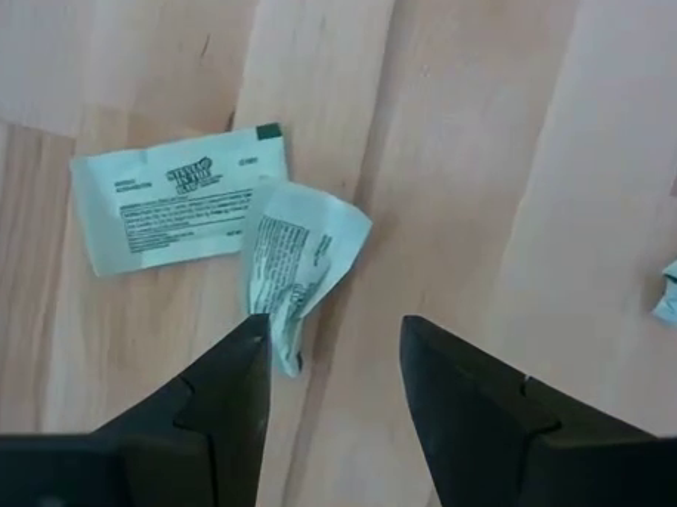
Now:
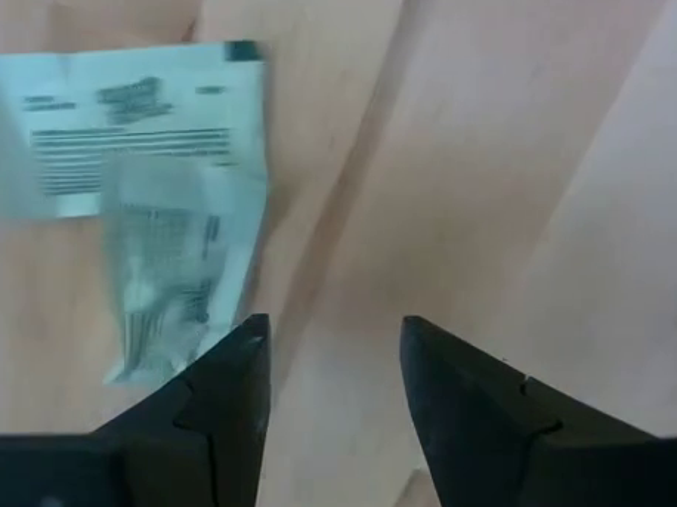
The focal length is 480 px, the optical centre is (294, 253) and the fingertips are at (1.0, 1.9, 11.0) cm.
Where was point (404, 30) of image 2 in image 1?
[382, 103]
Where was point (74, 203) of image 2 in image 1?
[154, 255]
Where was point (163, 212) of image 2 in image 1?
[217, 256]
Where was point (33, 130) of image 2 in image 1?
[121, 206]
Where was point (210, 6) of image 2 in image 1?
[242, 104]
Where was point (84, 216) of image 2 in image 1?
[162, 265]
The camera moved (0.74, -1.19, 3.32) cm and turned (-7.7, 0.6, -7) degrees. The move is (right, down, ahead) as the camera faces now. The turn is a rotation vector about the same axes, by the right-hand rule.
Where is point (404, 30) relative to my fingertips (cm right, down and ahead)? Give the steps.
Same point in image 1: (382, 103)
Lens distortion: small, but the point shifts too little to triangulate reliably
Depth by eye ≈ 9.7 cm
Right of the camera = (x - centre x) × depth / focal length = (404 - 294) × 9.7 / 480 = 2.2 cm
Down from the camera = (y - centre y) × depth / focal length = (30 - 253) × 9.7 / 480 = -4.5 cm
Offset = (right, down, depth) - fingertips = (2.2, -4.5, 9.7) - (1.0, 1.9, 11.0) = (1.2, -6.4, -1.3) cm
Between the fingers? no
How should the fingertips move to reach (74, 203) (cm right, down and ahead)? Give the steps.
Same point in image 1: (154, 255)
Lens distortion: small
With the camera's turn undone = (154, 255) rotated by (7.7, -0.6, 7) degrees = (152, 172)
Parallax in x = 152 - 74 = 78 px
Pixels from centre = 152 - 294 = -142 px
Depth = (focal length × move right - pixels from centre × move ahead) / parallax = (480 × 0.74 - (-142) × 3.32) / 78 = (355.2 - (-471.44)) / 78 = 826.64 / 78 = 10.6 cm
Right of the camera = (x - centre x) × depth / focal length = (74 - 294) × 10.6 / 480 = -4.9 cm
Down from the camera = (y - centre y) × depth / focal length = (203 - 253) × 10.6 / 480 = -1.1 cm
Offset = (right, down, depth) - fingertips = (-4.9, -1.1, 10.6) - (1.0, 1.9, 11.0) = (-5.9, -3.0, -0.4) cm
Between the fingers? no
